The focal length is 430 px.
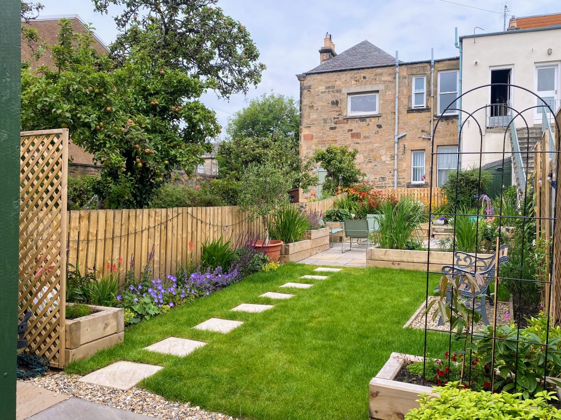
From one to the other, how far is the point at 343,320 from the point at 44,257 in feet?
10.6

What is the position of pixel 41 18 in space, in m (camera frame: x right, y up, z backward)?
(-9.02, 7.24, -16.25)

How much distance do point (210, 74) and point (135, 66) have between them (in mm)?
6668

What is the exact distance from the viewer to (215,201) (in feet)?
30.6

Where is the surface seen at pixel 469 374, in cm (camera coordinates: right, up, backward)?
(110, -96, -251)

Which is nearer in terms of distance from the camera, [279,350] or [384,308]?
[279,350]

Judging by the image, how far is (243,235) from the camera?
851 centimetres

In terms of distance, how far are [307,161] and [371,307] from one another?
448 inches

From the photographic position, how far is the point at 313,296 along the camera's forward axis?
6285 mm

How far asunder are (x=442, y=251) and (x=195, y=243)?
180 inches

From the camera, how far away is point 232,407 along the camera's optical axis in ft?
10.00

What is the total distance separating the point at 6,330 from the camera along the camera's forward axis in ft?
3.81

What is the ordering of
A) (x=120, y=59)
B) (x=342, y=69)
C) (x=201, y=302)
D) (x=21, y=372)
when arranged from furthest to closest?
(x=342, y=69)
(x=120, y=59)
(x=201, y=302)
(x=21, y=372)

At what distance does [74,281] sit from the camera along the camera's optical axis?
4637 mm

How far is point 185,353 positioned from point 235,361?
554 mm

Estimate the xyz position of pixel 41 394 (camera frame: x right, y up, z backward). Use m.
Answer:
(-1.78, -1.38, -3.21)

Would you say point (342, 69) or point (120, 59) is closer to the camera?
point (120, 59)

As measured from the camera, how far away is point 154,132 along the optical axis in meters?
6.41

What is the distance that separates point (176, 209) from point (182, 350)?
2.79m

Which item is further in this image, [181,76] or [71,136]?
[181,76]

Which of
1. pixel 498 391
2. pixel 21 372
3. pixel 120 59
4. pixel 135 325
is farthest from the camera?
pixel 120 59

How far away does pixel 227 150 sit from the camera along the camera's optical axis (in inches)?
592

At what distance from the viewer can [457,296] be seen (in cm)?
276
